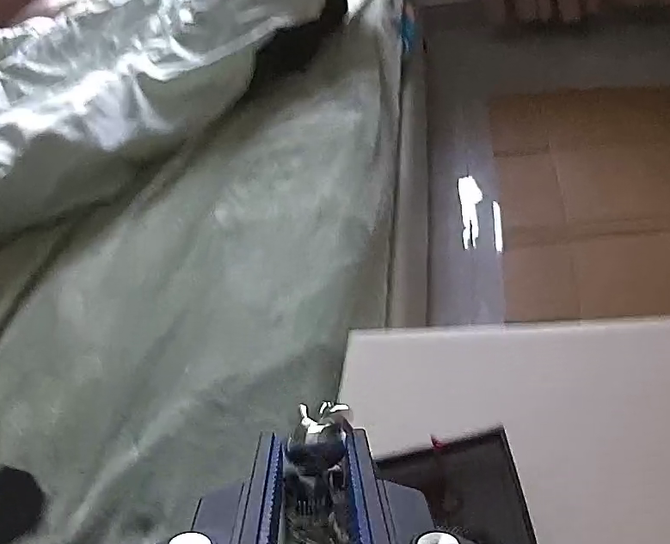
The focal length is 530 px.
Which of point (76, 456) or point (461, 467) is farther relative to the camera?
point (76, 456)

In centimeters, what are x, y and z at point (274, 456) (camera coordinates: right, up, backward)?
(-1.3, -3.9, -10.7)

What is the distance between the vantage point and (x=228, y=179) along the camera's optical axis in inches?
20.89

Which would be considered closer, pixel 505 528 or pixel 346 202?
pixel 505 528

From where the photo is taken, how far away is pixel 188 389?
35.9 centimetres

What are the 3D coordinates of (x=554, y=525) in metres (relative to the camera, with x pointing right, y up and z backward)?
(0.113, -0.126, -0.230)

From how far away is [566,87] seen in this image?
3.933 feet

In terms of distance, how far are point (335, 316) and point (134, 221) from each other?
0.272 m

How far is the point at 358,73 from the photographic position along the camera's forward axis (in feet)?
2.051

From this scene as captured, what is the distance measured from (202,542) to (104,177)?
583mm

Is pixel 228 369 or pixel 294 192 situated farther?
pixel 294 192

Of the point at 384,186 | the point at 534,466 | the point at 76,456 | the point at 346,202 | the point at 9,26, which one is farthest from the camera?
the point at 9,26

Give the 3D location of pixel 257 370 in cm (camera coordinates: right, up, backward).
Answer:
(-5.3, -6.7, -35.5)

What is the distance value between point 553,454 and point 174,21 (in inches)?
30.10

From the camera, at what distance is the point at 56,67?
3.006 ft

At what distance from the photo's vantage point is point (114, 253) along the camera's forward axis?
50.9 centimetres

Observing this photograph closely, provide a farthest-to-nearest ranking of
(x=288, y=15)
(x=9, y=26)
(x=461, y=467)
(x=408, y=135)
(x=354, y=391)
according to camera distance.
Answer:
1. (x=9, y=26)
2. (x=408, y=135)
3. (x=288, y=15)
4. (x=354, y=391)
5. (x=461, y=467)

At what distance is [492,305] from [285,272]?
542mm

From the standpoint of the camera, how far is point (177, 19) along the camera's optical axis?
0.708m

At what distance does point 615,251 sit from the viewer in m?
0.850

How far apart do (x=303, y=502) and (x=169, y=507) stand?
232mm

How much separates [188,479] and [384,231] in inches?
12.25

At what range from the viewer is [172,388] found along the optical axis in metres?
0.366
